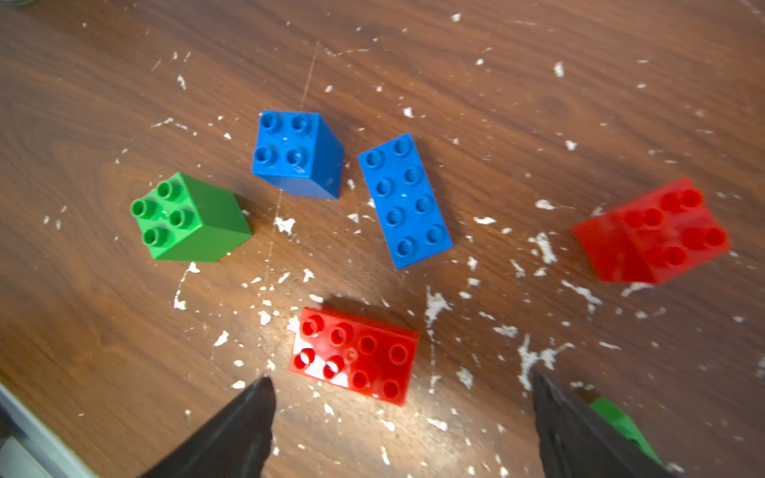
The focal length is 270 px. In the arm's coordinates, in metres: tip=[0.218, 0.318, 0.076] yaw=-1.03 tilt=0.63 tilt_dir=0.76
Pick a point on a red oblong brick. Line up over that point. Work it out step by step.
Red oblong brick: pixel (353, 355)
Going straight down, the gripper lands at: (408, 362)
Offset right in the picture ≈ -0.029 m
Offset up in the picture ≈ 0.001 m
Picture right, in the arm's axes = (cos(yaw), sin(yaw)) = (cos(-1.03), sin(-1.03)) = (0.515, -0.857)
Picture up, in the arm's axes = (-sin(yaw), cos(yaw)) = (0.857, 0.515)
Move = offset right × picture right + offset up × picture up = -0.029 × (0.515, -0.857) + 0.001 × (0.857, 0.515) = (-0.014, 0.025) m
New position = tip + move = (0.218, 0.318) + (-0.014, 0.025) = (0.204, 0.343) m
Distance to move = √((-0.014)² + 0.025²) = 0.029 m
Lined up before moving (within 0.02 m)? 0.029 ≥ 0.02, so no
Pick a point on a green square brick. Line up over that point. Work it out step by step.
Green square brick: pixel (188, 218)
Going straight down, the gripper lands at: (408, 362)
Offset right in the picture ≈ -0.110 m
Offset up in the picture ≈ 0.066 m
Picture right, in the arm's axes = (cos(yaw), sin(yaw)) = (cos(-1.03), sin(-1.03)) = (0.515, -0.857)
Picture up, in the arm's axes = (-sin(yaw), cos(yaw)) = (0.857, 0.515)
Move = offset right × picture right + offset up × picture up = -0.110 × (0.515, -0.857) + 0.066 × (0.857, 0.515) = (0.000, 0.128) m
New position = tip + move = (0.218, 0.318) + (0.000, 0.128) = (0.218, 0.446) m
Distance to move = √(0.000² + 0.128²) = 0.128 m
Lined up before moving (within 0.02 m)? 0.128 ≥ 0.02, so no
